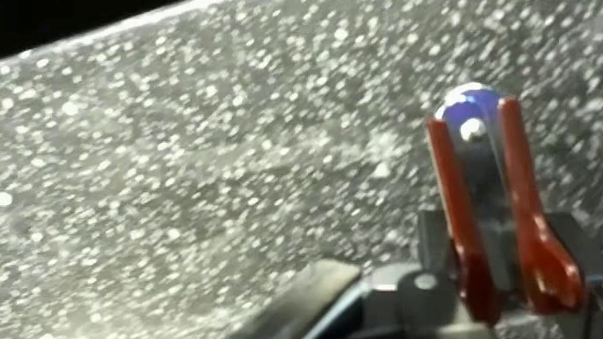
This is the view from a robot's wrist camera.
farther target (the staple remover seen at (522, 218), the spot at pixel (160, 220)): the spot at pixel (160, 220)
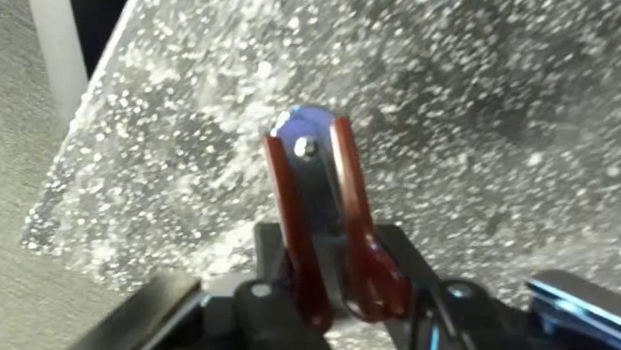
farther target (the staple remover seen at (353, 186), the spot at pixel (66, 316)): the spot at pixel (66, 316)
